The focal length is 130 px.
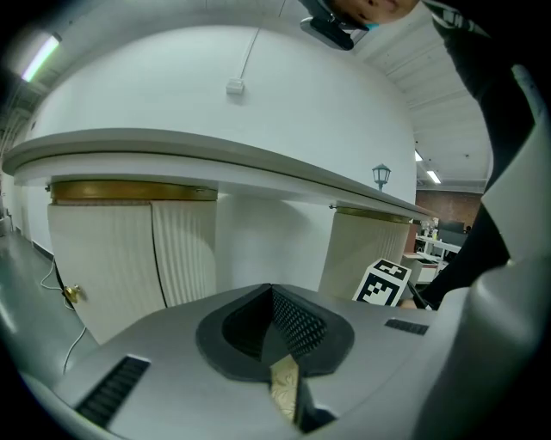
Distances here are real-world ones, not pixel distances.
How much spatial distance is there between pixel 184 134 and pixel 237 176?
4.9 centimetres

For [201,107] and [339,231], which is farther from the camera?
[201,107]

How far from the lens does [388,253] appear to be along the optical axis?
0.302m

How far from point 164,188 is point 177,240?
0.256ft

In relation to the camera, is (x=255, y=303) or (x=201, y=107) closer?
(x=255, y=303)

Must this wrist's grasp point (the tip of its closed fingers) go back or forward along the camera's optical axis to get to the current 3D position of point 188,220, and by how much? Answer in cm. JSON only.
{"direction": "forward", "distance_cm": 7.3}

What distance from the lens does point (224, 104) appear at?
51.6 cm

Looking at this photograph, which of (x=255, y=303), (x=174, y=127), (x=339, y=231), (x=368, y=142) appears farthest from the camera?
(x=368, y=142)

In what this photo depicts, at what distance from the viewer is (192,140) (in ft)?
0.221

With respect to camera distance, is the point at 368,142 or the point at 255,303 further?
the point at 368,142

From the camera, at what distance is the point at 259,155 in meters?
0.093

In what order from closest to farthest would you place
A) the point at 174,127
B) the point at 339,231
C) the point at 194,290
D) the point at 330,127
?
1. the point at 194,290
2. the point at 339,231
3. the point at 174,127
4. the point at 330,127

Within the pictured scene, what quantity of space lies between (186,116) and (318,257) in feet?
3.619

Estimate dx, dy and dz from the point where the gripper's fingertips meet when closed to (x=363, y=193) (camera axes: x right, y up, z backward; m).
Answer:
(0.124, 0.092, -0.054)

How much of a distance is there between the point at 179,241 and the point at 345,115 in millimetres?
1125

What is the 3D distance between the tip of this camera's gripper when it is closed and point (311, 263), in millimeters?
745

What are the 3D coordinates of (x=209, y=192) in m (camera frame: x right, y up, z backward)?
(-0.120, 0.053, -0.229)

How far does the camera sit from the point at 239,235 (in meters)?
0.643

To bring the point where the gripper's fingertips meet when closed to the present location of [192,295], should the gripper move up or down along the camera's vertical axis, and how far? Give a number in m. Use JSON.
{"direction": "down", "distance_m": 0.091}

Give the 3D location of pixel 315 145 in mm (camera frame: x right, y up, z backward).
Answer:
(246, 432, -671)

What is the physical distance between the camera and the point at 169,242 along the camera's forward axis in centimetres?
15.4

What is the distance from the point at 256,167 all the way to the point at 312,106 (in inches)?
34.37

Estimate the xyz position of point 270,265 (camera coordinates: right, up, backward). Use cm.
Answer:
(-1.2, -26.2, -71.4)

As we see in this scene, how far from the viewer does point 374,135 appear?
771 millimetres

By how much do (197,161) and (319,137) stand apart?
2.654 ft

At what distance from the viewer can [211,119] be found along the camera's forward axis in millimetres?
518

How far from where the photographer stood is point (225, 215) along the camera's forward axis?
0.612 m
